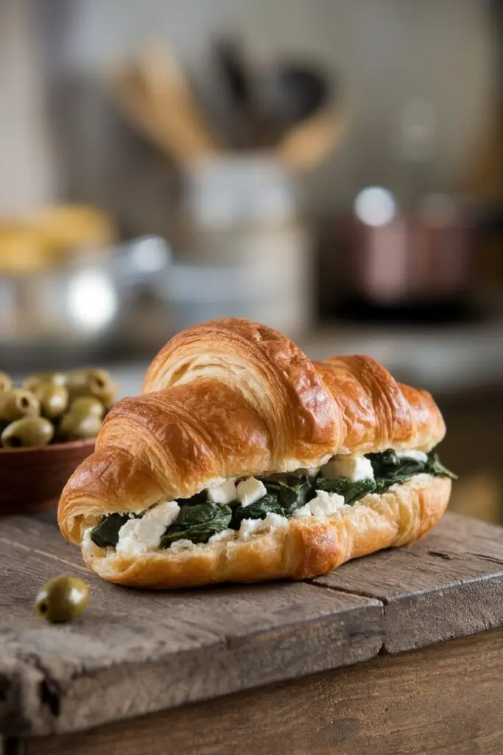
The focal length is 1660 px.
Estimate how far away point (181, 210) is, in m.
1.849
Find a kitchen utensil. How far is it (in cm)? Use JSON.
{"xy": [163, 105], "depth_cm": 175.7}
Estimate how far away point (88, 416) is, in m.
0.787
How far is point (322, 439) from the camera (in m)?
0.654
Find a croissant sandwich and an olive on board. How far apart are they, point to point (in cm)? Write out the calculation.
Croissant sandwich: pixel (254, 464), depth ≈ 65.0 cm
Olive on board: pixel (62, 599), depth ≈ 60.2 cm
Difference in the image plane ≈ 8.4 cm
Depth difference = 65.0 − 60.2 = 4.8 cm
Distance = √(difference in the image plane² + depth difference²) = √(8.4² + 4.8²) = 9.7 cm
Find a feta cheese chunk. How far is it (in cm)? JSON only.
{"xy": [146, 529], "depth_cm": 64.3}
